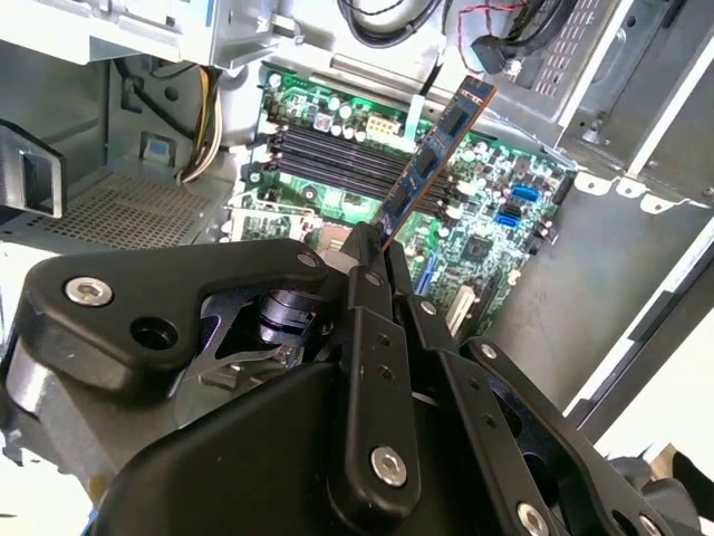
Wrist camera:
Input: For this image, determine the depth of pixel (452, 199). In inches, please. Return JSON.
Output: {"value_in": 13.4}
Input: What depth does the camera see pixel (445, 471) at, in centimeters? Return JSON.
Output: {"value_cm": 7.5}
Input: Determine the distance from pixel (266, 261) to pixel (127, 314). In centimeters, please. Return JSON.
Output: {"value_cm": 3.7}
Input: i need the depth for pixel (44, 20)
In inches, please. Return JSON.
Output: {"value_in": 6.3}
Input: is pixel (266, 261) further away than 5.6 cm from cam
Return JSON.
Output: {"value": true}
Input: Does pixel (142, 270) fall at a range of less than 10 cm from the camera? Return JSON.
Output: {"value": true}
